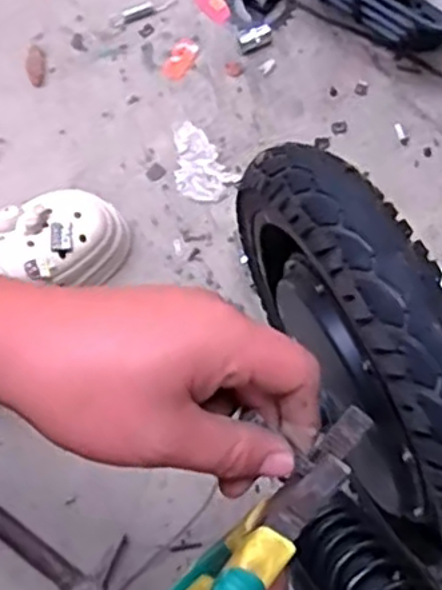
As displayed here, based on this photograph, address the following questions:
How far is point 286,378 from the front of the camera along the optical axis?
31.3 cm

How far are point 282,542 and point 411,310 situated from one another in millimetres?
168

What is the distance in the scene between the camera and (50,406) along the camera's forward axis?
0.290m

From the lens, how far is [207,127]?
93.6 centimetres

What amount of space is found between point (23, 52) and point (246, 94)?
278 mm

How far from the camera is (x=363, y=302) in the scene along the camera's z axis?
1.481 ft

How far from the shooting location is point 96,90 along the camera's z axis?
964mm

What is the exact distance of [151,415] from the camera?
291 mm

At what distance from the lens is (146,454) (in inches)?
11.67

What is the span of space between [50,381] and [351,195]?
264 mm

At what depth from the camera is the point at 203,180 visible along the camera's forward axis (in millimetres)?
914

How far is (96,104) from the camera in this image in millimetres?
956

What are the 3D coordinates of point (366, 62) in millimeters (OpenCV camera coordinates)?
(181, -289, 964)

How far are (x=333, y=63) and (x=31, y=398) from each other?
0.774 metres

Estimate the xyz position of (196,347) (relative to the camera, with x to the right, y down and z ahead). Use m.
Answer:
(-0.009, 0.020, 0.292)

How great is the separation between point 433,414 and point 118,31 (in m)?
0.718

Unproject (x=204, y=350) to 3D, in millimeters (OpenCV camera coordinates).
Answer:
(-6, 21, 294)

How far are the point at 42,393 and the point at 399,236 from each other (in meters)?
0.256
